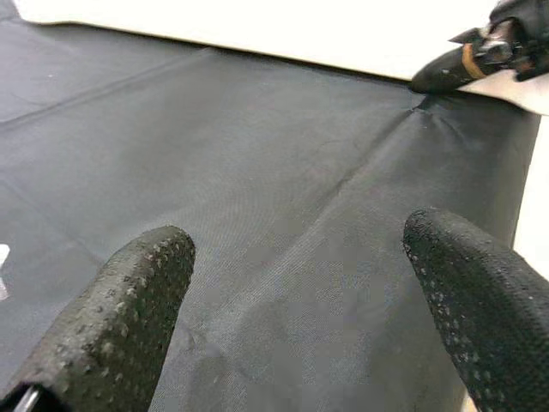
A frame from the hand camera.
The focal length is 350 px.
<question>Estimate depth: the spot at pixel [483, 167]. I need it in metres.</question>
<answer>0.286 m</answer>
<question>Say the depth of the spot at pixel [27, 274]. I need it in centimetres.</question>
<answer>20.3 cm</answer>
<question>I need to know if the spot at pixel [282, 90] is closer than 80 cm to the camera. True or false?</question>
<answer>true</answer>
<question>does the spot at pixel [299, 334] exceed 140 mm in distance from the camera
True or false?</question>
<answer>true</answer>
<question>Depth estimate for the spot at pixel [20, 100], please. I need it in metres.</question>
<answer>0.343 m</answer>
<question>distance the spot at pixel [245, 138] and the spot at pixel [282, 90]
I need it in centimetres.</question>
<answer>8.9 cm</answer>
